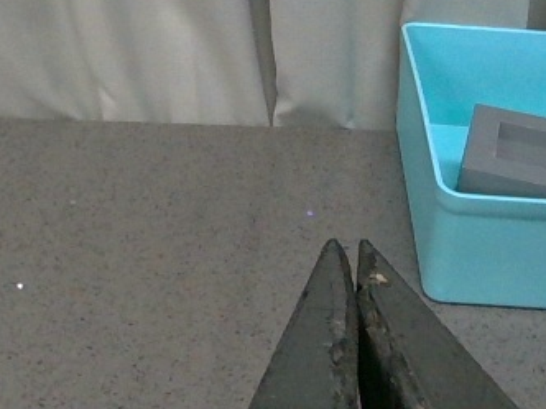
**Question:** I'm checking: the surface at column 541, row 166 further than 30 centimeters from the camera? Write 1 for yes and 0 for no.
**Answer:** 1

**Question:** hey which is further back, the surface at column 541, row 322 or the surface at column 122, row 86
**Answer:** the surface at column 122, row 86

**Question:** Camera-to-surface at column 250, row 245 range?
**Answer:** 49.4 centimeters

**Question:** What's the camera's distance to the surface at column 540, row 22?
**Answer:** 57.9 centimeters

